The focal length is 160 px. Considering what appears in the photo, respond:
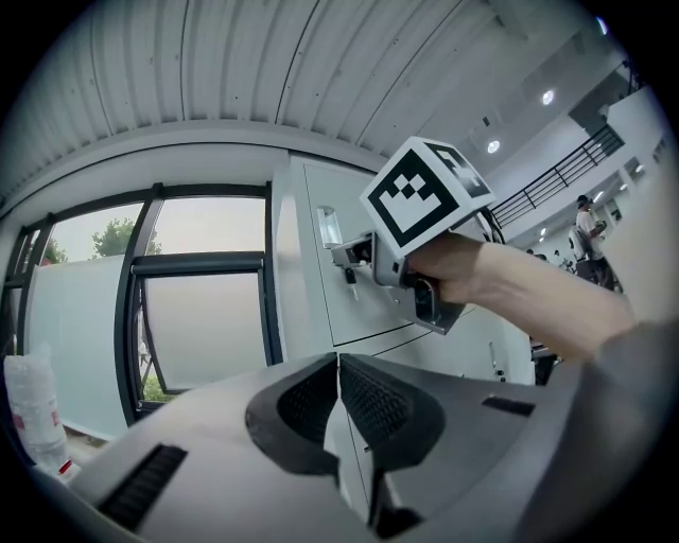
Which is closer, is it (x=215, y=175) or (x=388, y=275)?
(x=388, y=275)

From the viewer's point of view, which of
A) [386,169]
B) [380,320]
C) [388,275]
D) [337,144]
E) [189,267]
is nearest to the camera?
[386,169]

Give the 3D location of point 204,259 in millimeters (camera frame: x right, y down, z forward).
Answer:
(-787, -91, 781)

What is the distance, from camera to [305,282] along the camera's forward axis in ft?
0.822

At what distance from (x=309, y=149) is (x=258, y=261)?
37.46 inches

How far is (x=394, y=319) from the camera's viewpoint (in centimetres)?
29.6

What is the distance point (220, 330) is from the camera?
0.778 meters

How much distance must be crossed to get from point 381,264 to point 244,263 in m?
0.957

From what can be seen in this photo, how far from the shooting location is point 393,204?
108 millimetres

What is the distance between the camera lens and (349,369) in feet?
0.303

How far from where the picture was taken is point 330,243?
0.294 m

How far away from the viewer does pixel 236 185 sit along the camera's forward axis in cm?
108.5

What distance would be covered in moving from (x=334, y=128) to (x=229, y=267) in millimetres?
1373

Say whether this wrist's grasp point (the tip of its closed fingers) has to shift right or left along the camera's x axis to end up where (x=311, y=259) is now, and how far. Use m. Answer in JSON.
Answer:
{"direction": "left", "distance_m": 0.054}

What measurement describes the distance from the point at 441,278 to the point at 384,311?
0.178m

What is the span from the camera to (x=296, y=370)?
79mm

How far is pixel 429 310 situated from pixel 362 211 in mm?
292

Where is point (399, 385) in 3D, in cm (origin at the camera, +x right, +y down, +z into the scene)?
(2.7, 5.0, 6.1)

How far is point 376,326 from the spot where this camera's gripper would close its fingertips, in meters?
0.180

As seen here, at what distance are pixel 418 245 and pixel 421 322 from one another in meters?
0.091

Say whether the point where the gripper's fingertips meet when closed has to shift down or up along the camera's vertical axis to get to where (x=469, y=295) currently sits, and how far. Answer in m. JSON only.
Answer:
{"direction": "up", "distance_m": 0.035}

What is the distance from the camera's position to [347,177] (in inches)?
15.72

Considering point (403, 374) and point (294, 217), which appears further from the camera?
point (294, 217)

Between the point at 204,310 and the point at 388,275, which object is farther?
the point at 204,310

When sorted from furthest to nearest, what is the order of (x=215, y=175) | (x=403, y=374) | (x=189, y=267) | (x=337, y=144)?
1. (x=337, y=144)
2. (x=215, y=175)
3. (x=189, y=267)
4. (x=403, y=374)

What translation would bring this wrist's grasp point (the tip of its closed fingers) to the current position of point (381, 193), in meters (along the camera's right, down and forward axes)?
(0.025, -0.115, 0.002)

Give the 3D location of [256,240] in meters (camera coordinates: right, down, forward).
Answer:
(-0.571, -0.241, 1.034)
